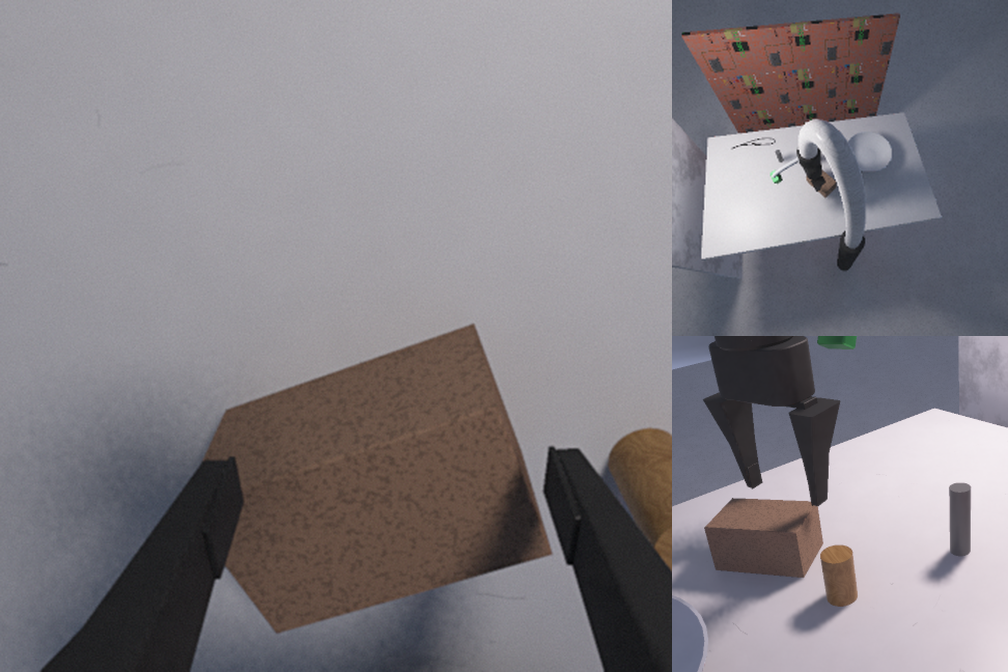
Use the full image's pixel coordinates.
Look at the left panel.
<question>What distance is there between pixel column 583, row 28 and the box at pixel column 378, row 484?
A) 7.2 centimeters
B) 14.7 centimeters</question>
<answer>B</answer>
<question>Which is nearer to us in this shot, pixel column 43, row 445 or the box at pixel column 378, row 484?
A) the box at pixel column 378, row 484
B) pixel column 43, row 445</question>
<answer>A</answer>
<question>Need to know the nearer one: pixel column 86, row 391 or pixel column 220, row 633.
A) pixel column 220, row 633
B) pixel column 86, row 391</question>
<answer>B</answer>
<question>Find which of pixel column 471, row 236 and pixel column 105, row 393 lies farther from the camera.
A) pixel column 105, row 393
B) pixel column 471, row 236</question>
<answer>A</answer>
<question>what depth is pixel column 583, row 28 at
A) 72.6 centimeters
B) 16.1 centimeters
C) 34.2 centimeters</question>
<answer>B</answer>
<question>Q: distance between pixel column 313, row 522 and pixel column 220, row 633?
A) 21.7 centimeters
B) 15.0 centimeters</question>
<answer>B</answer>
<question>I want to know how far pixel column 313, row 522 is from the camera.
A) 38.6 centimeters
B) 18.4 centimeters</question>
<answer>B</answer>
